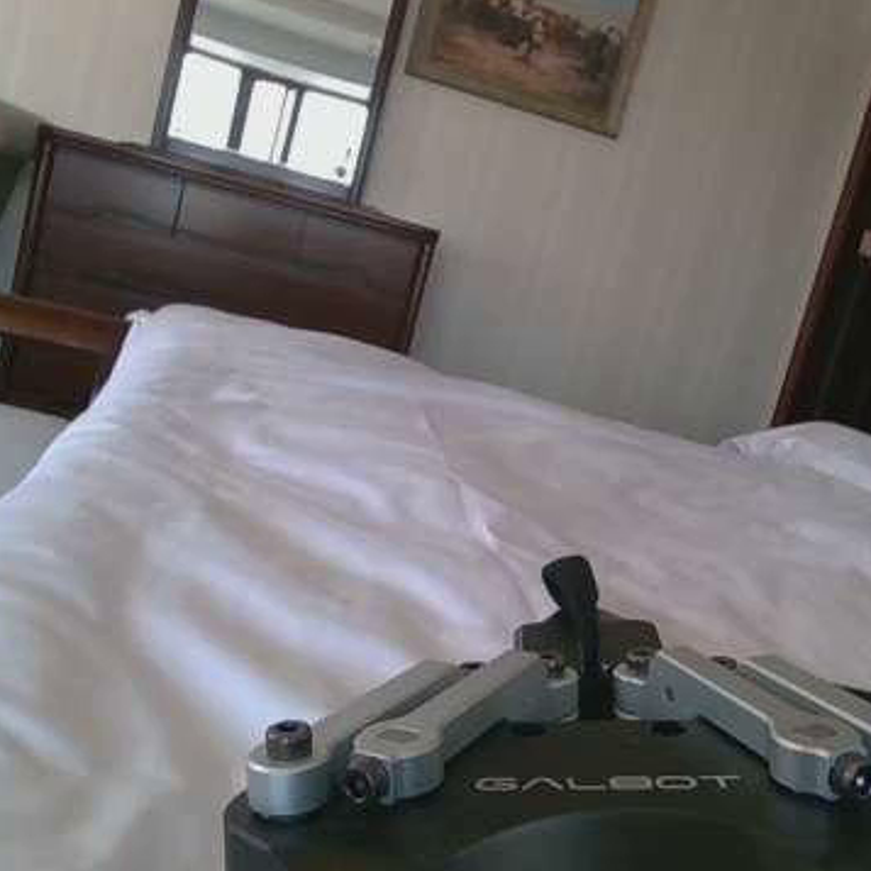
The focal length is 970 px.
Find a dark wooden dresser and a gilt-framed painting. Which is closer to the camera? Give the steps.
Dark wooden dresser: pixel (135, 228), depth ≈ 276.2 cm
Gilt-framed painting: pixel (535, 15), depth ≈ 335.8 cm
Depths: 276.2 < 335.8
Closer to the camera: dark wooden dresser
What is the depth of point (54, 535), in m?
0.475
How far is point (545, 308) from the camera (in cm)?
358.9
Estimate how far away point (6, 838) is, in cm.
25.6
